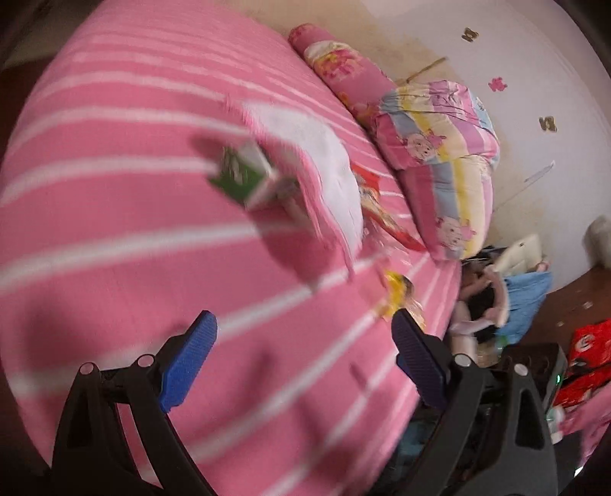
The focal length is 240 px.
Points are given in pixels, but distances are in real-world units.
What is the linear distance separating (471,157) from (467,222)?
0.671 feet

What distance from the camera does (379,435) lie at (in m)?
0.196

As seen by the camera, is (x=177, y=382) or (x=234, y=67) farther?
(x=234, y=67)

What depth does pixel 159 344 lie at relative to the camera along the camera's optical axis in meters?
0.110

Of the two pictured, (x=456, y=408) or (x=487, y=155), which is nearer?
(x=456, y=408)

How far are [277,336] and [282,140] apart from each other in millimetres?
151

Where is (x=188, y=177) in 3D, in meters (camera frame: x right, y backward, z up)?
(-0.095, -0.169, 0.058)

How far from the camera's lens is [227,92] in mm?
259

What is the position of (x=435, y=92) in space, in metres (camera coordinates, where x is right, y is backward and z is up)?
(0.401, -0.515, 0.475)

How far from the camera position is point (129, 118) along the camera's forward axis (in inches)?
5.53

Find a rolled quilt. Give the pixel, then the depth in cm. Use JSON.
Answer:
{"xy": [439, 153], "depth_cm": 55.9}

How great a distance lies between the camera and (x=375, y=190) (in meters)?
0.423

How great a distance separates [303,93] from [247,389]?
58.2 centimetres

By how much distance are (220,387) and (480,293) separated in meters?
1.235

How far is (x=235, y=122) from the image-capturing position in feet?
0.805

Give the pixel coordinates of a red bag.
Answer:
[588,359]

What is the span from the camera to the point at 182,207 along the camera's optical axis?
0.512ft

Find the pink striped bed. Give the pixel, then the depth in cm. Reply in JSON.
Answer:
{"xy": [115, 267], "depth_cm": 10.6}

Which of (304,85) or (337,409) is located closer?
(337,409)

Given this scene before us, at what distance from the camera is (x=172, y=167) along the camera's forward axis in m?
0.160
